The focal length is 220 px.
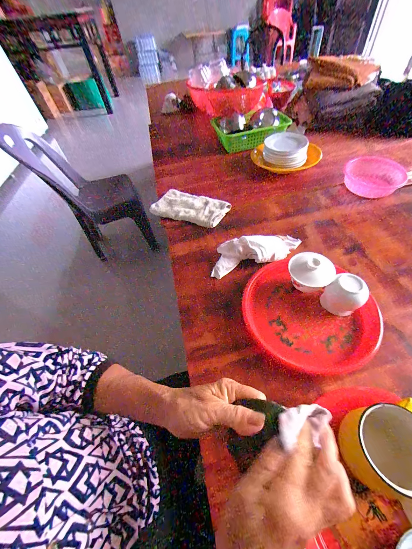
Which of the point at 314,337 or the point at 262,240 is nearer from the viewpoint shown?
the point at 314,337

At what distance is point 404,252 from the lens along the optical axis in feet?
1.64

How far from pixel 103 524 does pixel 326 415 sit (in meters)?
0.25

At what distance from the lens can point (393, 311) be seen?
16.15 inches

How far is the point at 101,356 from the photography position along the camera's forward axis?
33.5 centimetres

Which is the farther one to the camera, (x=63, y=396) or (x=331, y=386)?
(x=331, y=386)

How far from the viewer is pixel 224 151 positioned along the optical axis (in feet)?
3.08

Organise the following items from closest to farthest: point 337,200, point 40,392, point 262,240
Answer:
point 40,392 < point 262,240 < point 337,200

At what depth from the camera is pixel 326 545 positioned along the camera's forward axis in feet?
0.79

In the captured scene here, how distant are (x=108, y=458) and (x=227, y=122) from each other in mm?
1117

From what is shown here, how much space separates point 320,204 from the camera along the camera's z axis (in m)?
0.64

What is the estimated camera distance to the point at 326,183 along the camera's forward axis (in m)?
0.70

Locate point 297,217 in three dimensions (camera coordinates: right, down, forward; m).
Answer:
(0.268, -0.163, 0.625)

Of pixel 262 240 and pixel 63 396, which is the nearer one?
pixel 63 396

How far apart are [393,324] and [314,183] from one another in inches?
19.64

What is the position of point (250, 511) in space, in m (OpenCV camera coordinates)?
(0.036, 0.186, 0.161)

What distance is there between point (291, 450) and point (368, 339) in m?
0.29

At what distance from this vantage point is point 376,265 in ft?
1.61

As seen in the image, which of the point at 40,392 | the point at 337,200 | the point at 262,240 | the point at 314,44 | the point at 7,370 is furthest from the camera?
the point at 314,44

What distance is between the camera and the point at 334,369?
1.149 ft

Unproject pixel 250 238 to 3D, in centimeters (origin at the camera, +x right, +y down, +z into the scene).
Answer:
(11.0, -8.5, 52.4)

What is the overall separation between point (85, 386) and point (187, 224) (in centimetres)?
48.6

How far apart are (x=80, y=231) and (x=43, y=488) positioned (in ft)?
6.66
